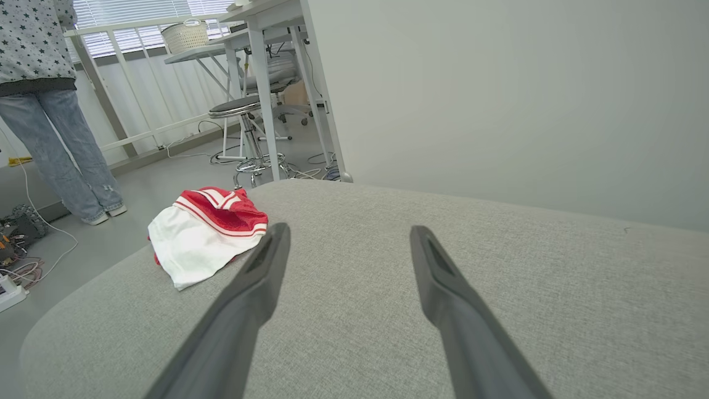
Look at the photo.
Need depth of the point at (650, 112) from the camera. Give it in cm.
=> ~42.3 cm
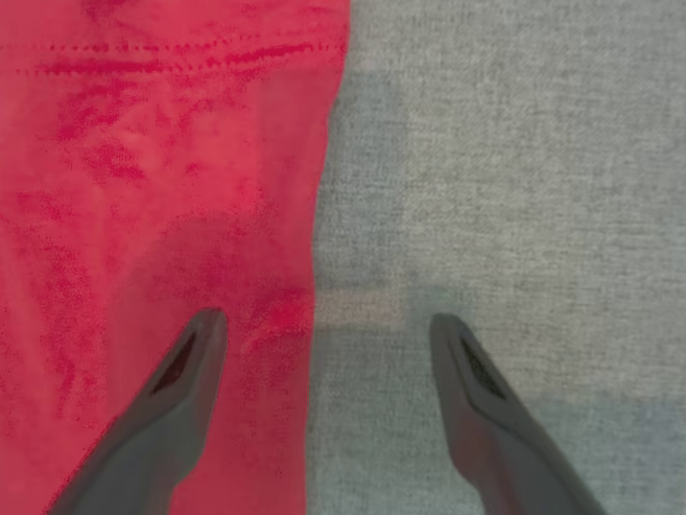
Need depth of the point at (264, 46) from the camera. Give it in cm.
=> ~13.4 cm
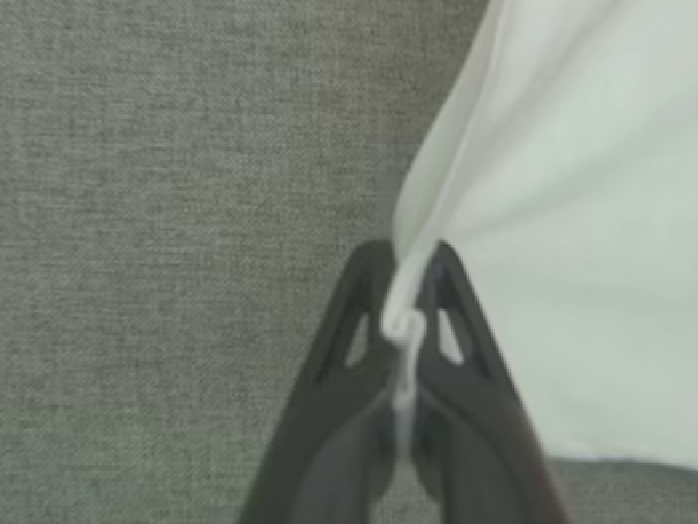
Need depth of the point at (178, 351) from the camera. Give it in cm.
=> ~15.9 cm
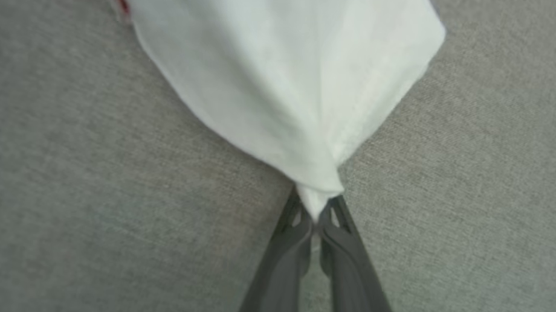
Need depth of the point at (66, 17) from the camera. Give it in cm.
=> ~8.8 cm
